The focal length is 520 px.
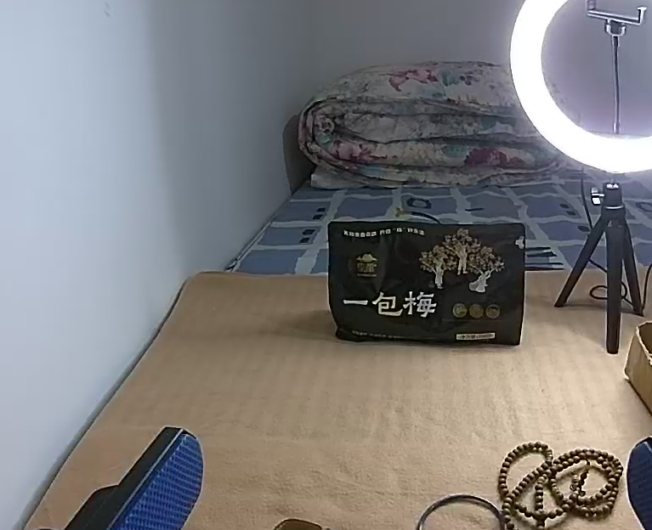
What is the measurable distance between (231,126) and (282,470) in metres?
0.720

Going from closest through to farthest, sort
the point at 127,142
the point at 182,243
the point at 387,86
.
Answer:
the point at 127,142
the point at 182,243
the point at 387,86

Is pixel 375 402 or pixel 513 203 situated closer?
pixel 375 402

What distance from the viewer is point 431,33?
159.7 centimetres

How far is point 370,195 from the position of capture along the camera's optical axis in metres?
1.301

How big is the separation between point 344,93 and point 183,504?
1.279 meters

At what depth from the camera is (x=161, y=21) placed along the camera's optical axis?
2.237 ft

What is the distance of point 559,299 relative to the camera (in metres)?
0.678

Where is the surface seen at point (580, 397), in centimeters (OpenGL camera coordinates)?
(25.9, -13.7, -48.1)

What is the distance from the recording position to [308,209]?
1.239 meters

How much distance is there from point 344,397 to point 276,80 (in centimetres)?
96.7

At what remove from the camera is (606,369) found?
52.4 cm

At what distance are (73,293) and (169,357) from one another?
15.8 centimetres

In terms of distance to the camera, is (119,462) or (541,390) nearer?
(119,462)

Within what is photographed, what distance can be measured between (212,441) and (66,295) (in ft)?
0.721

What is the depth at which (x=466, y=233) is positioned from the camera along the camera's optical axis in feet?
1.902

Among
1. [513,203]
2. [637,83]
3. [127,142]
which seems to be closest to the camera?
[637,83]

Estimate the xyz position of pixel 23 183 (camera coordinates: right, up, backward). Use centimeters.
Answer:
(-29.6, 8.0, -44.4)

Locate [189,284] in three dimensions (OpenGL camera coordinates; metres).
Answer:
(-0.213, -0.028, -0.801)

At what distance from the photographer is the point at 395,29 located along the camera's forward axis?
1.614m

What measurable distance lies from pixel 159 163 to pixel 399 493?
54.9cm

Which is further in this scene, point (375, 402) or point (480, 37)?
point (480, 37)

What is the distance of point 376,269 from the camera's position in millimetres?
618
